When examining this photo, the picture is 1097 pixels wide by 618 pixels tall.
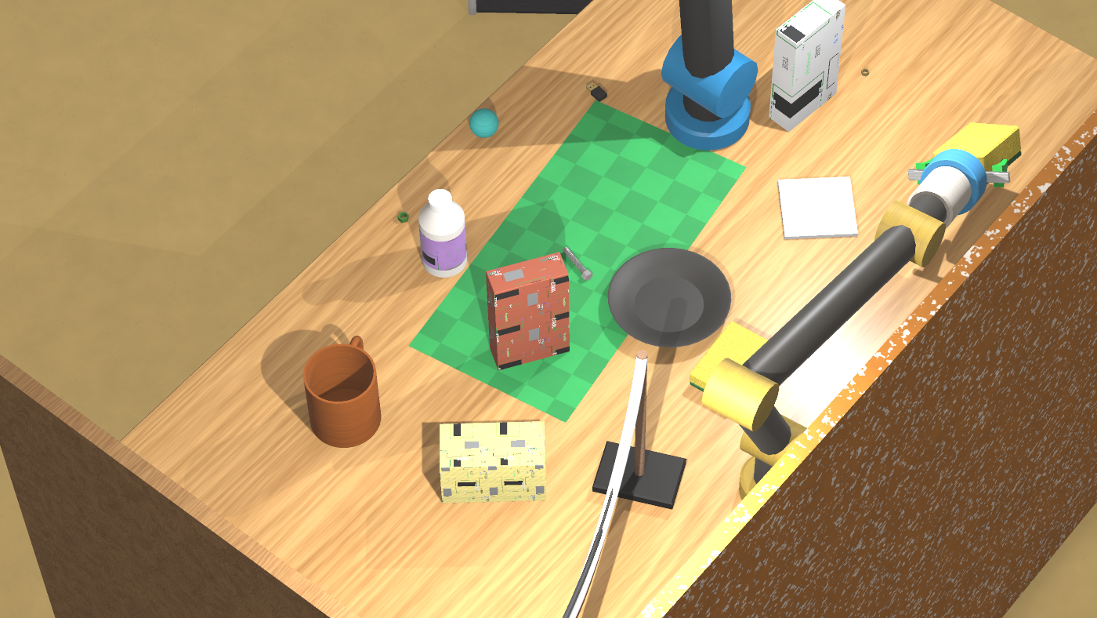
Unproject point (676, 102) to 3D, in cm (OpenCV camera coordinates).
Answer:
(17.3, -27.8, 372.0)

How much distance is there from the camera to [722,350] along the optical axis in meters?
3.491

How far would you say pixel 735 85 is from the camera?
3638mm

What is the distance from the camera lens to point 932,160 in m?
3.456

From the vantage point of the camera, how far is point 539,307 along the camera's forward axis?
3.426m

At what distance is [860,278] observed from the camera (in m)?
3.221

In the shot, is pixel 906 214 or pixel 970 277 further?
pixel 906 214

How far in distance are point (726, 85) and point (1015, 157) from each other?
15.15 inches

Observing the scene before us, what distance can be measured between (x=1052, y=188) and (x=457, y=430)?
78.5cm

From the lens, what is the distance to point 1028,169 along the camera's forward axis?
368.9 centimetres

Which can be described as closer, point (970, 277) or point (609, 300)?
point (970, 277)

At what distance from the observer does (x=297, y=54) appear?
15.489 feet

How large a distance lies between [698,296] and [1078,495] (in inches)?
31.55

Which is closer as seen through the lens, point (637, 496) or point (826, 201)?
point (637, 496)

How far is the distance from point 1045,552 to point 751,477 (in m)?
0.861

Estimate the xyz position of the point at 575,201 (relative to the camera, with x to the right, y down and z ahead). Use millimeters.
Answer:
(36, -143, 3668)

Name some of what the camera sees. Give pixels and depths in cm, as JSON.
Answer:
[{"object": "box", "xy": [492, 462], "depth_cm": 333.1}]

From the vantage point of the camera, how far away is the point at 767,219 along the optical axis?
11.958 ft
